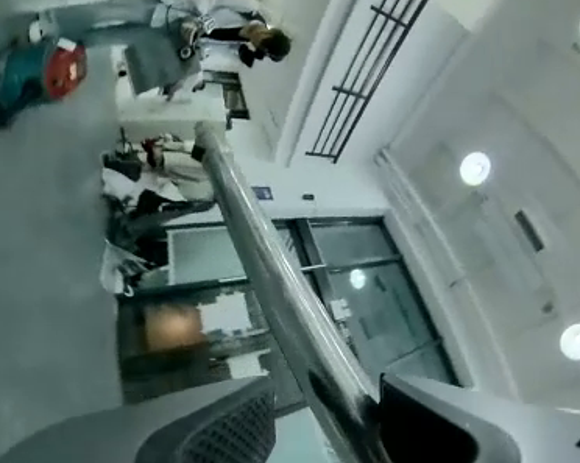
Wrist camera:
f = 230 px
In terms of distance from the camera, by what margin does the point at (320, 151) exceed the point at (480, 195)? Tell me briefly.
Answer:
1.25 m, approximately.
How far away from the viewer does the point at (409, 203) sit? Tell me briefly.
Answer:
About 4.47 m.
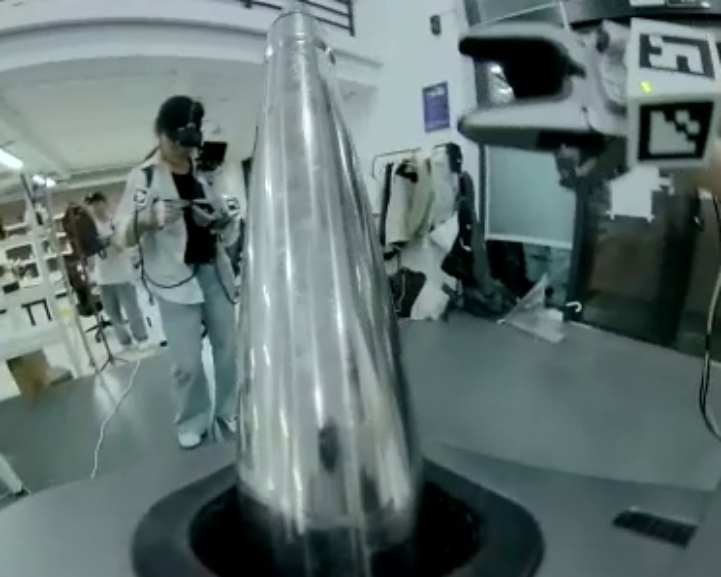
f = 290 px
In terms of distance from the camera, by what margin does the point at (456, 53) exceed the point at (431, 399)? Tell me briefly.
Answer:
0.72 m, approximately.
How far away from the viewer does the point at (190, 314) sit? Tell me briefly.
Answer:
About 1.13 m.
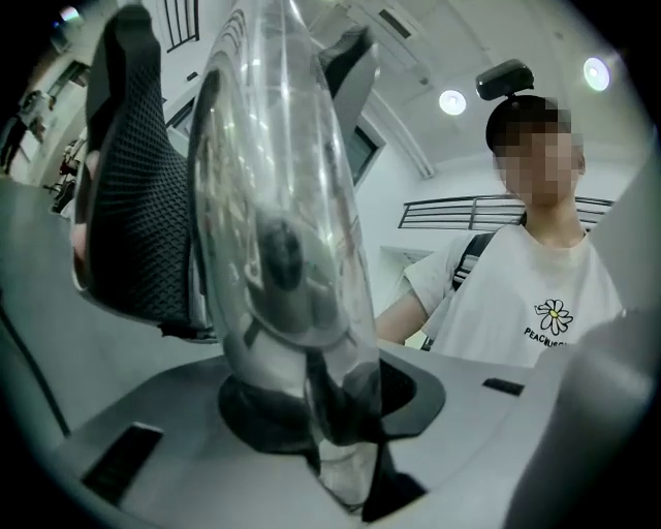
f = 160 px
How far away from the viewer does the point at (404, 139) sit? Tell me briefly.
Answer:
About 3.20 m.
